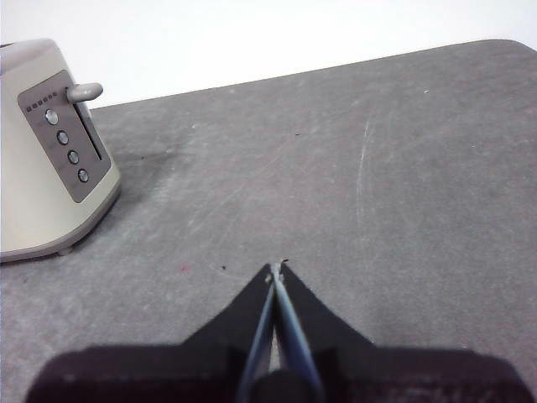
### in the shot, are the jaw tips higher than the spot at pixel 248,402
yes

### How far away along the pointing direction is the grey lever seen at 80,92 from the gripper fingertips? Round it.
roughly 27 centimeters

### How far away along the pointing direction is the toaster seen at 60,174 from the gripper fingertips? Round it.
roughly 23 centimeters

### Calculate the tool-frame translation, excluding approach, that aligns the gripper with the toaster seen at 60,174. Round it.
left by 20 centimeters; down by 3 centimeters

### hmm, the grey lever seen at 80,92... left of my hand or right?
left

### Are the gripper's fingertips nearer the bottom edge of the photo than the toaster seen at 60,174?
yes

